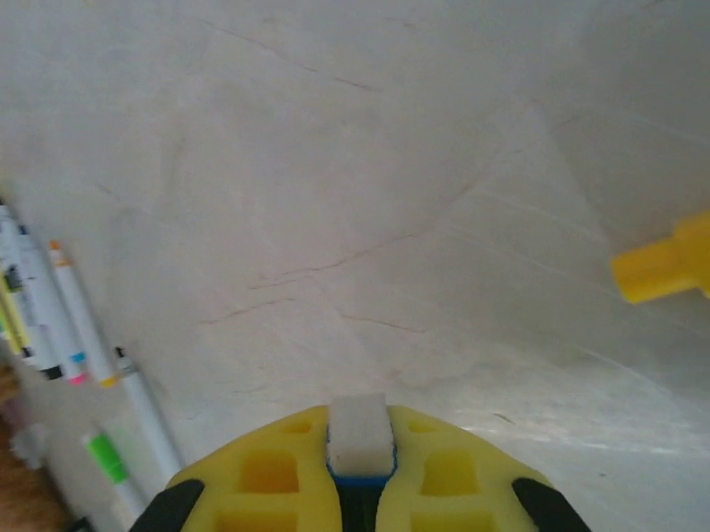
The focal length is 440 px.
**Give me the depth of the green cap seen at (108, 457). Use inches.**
About 12 inches from the camera.

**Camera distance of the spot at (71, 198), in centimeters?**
The depth is 21 centimeters.

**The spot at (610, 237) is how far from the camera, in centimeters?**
Estimated at 8 centimeters.

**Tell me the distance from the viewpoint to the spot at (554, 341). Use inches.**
It's about 4 inches away.

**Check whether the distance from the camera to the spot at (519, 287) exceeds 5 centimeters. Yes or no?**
Yes

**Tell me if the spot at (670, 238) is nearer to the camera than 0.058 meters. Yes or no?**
No

